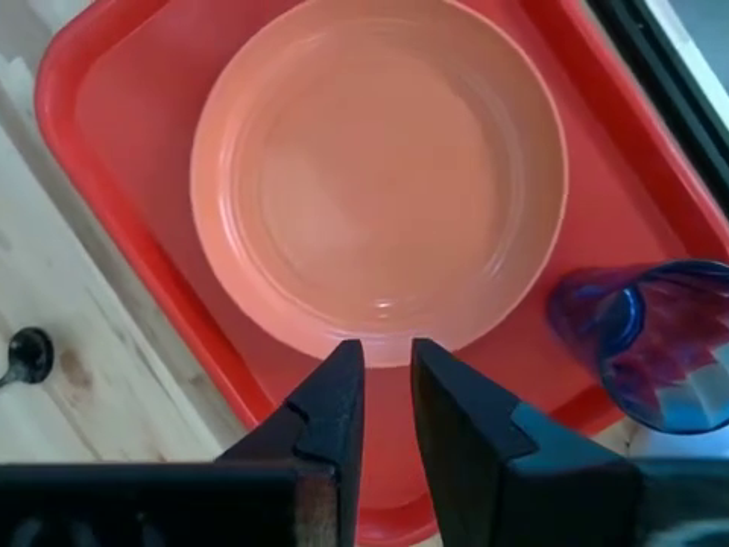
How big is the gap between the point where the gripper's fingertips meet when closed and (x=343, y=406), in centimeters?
3.9

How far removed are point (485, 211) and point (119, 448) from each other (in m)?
0.340

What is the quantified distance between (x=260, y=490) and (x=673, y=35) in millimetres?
417

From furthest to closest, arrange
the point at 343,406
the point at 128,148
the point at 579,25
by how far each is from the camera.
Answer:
the point at 128,148 > the point at 579,25 > the point at 343,406

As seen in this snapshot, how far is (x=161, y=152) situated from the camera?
366mm

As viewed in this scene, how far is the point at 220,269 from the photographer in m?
0.334

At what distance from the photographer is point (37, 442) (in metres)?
0.389

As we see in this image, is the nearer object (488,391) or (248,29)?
(488,391)

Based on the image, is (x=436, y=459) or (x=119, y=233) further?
(x=119, y=233)

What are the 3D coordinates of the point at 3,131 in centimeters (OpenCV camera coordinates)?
(-28.2, -11.1, 37.0)

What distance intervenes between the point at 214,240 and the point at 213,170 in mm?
49

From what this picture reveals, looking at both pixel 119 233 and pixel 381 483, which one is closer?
pixel 119 233

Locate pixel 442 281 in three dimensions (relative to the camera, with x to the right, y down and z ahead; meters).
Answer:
(0.056, 0.006, 0.359)

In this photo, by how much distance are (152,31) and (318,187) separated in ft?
0.561

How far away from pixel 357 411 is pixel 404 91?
0.314 meters

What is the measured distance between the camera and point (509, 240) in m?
0.347

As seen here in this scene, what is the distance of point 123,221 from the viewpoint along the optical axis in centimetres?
35.7

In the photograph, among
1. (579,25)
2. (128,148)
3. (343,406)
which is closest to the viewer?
(343,406)

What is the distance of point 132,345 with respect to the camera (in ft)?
1.248

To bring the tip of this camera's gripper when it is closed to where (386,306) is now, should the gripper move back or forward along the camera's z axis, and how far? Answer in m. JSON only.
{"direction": "forward", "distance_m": 0.252}

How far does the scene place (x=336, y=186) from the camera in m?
0.359

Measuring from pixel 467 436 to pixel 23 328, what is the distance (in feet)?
1.309

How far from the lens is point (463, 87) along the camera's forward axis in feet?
1.134

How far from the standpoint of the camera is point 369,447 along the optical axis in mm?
380

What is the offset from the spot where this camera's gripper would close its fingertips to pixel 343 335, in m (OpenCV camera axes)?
(-0.021, 0.025, 0.238)

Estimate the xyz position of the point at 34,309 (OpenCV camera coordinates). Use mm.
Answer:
(-264, 29, 380)

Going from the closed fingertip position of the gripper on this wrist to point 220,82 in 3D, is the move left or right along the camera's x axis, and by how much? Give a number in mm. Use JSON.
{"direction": "left", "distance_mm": 102}
